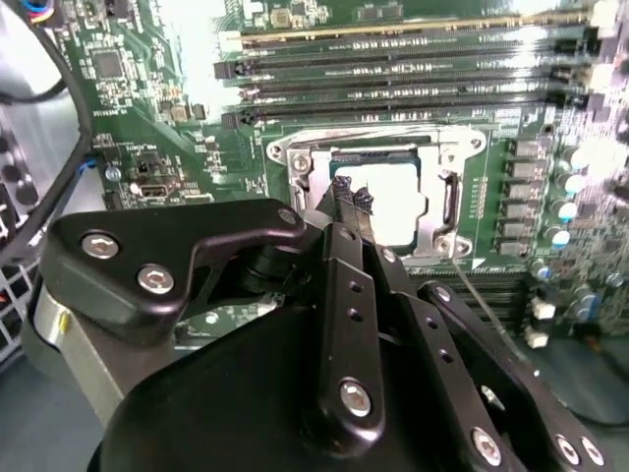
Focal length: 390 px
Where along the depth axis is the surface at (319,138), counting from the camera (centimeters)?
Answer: 18.4 cm
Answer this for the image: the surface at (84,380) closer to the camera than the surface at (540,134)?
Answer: yes
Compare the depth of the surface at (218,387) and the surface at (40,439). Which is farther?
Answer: the surface at (40,439)
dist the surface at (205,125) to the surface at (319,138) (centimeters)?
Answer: 5.6 cm
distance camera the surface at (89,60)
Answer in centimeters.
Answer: 17.9 cm
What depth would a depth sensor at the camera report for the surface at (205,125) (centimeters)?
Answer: 18.8 cm
